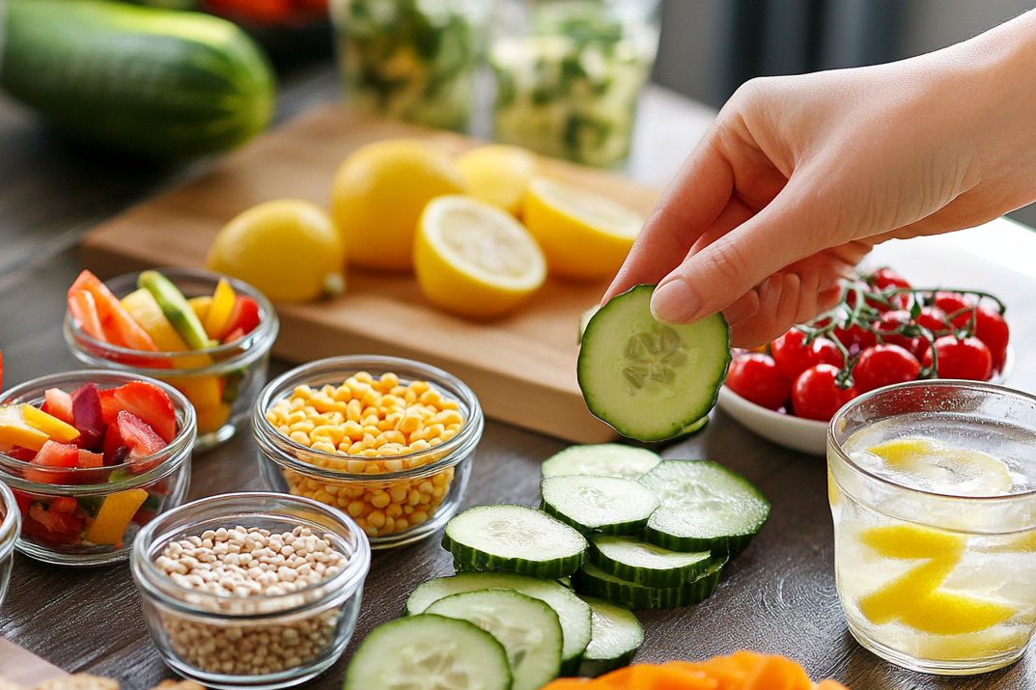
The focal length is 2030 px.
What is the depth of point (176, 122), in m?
0.990
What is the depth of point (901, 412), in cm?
69.4
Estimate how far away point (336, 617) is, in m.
0.658
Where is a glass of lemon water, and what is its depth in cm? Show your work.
Location: (951, 518)
Edges: (930, 671), (970, 383)
Apparent size = sqrt((970 - 930)^2 + (671 - 383)^2) = 291 px
Physical size: about 9.5 cm
Distance = focal length * physical size / apparent size = 2030 * 9.5 / 291 = 66.3 cm
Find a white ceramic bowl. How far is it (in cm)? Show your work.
Location: (798, 425)
Edges: (741, 425), (1007, 377)
Apparent size = sqrt((1007 - 741)^2 + (425 - 377)^2) = 270 px
Physical size: about 10.5 cm
Distance = focal length * physical size / apparent size = 2030 * 10.5 / 270 = 78.9 cm
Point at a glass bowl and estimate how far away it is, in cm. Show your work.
Location: (258, 620)
Edges: (143, 603), (362, 592)
Apparent size = sqrt((362 - 143)^2 + (603 - 592)^2) = 219 px
Physical size: about 7.0 cm
Distance = focal length * physical size / apparent size = 2030 * 7.0 / 219 = 64.9 cm
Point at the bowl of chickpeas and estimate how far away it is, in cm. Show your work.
Location: (372, 443)
Edges: (253, 412), (469, 469)
Apparent size = sqrt((469 - 253)^2 + (469 - 412)^2) = 223 px
Physical size: about 8.1 cm
Distance = focal length * physical size / apparent size = 2030 * 8.1 / 223 = 73.7 cm
